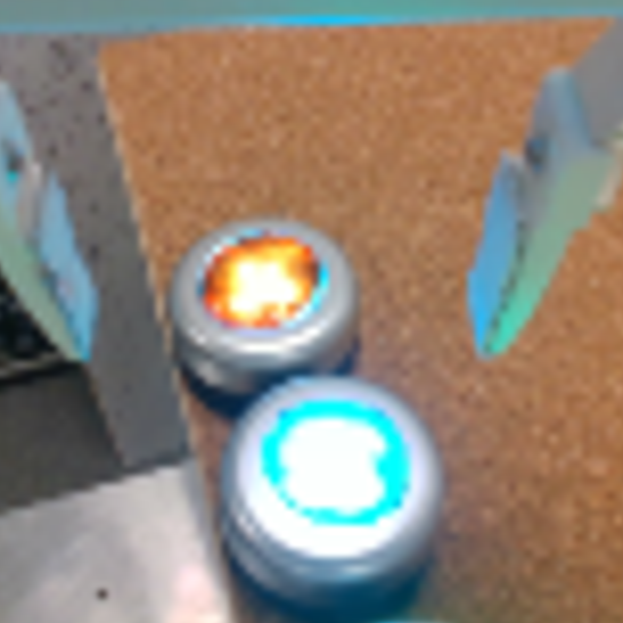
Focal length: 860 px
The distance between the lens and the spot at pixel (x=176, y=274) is 12.0 inches.
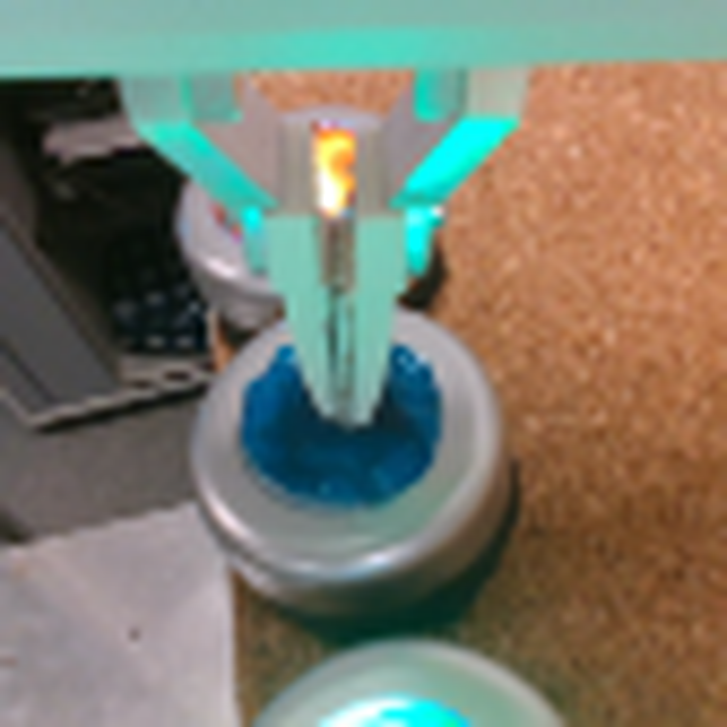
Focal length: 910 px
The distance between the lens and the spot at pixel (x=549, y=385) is 9.2 inches.
